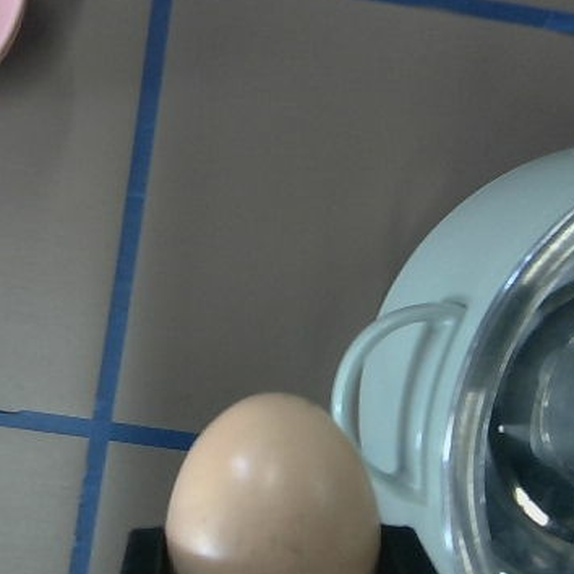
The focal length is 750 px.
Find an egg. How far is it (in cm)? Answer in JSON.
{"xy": [273, 514], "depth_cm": 13.6}
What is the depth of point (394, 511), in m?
0.283
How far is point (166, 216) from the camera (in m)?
0.377
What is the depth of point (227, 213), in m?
0.378
